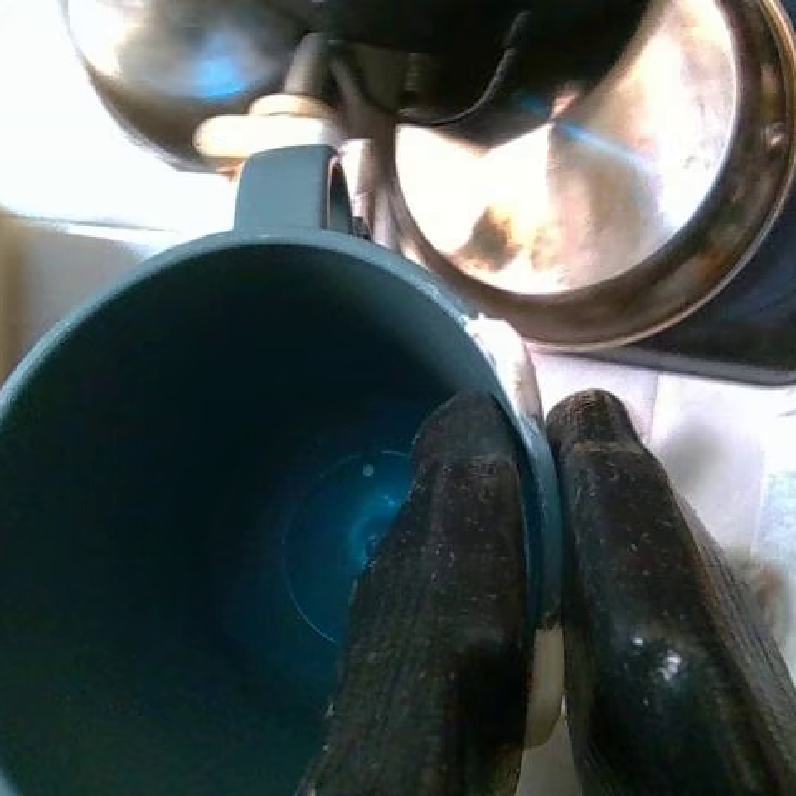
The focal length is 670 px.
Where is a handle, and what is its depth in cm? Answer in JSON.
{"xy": [292, 186], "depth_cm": 11.1}
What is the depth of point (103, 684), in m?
0.101
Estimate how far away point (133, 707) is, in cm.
10.3
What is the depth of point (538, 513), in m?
0.077
